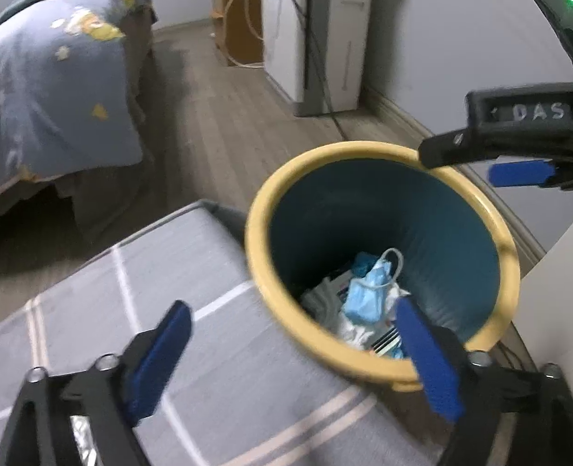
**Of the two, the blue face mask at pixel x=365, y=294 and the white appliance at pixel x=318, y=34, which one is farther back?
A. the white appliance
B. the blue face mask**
A

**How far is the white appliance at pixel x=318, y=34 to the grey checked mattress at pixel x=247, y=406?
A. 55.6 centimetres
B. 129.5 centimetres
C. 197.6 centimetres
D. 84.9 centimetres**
D

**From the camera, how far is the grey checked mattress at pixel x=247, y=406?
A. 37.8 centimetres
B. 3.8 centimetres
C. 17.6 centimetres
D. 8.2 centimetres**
C

